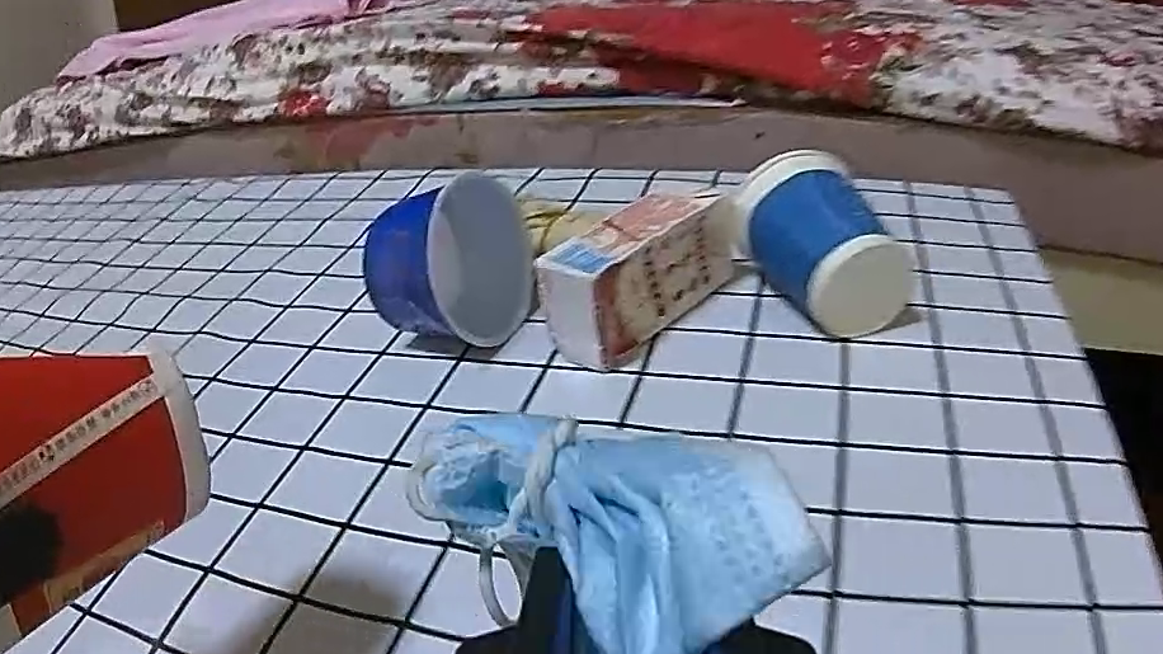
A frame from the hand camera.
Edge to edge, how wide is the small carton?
Roughly 0.060 metres.

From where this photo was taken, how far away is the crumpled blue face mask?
Roughly 0.105 metres.

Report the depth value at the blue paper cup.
Roughly 0.341 metres.

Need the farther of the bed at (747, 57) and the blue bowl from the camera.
The bed.

